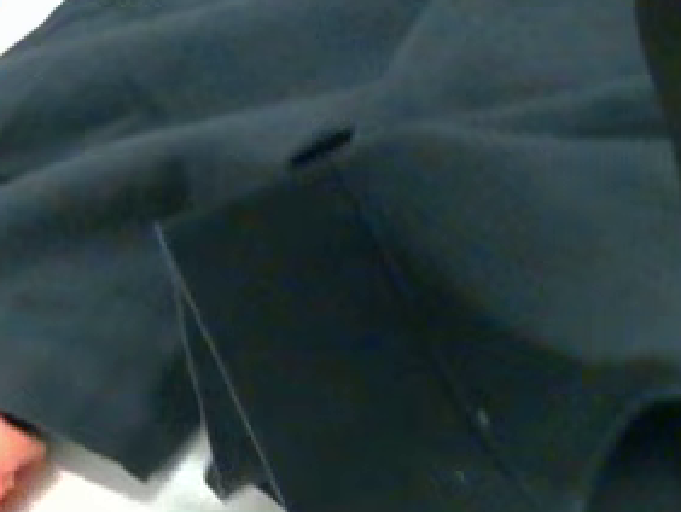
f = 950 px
- depth to the point at (63, 315) (centimeters): 28.5
- more remote of the point at (6, 356) and the point at (293, 1): point at (293, 1)
- the point at (37, 467) range from camera (centimeters): 27.1
- d(the point at (177, 73), the point at (6, 356)) (centimeters): 12.1
- viewer distance to the point at (624, 390) (centimeters): 22.2
- sensor-to-point at (177, 73) distance (centimeters): 33.8
- the point at (56, 107) depth estimate (centimeters): 33.9
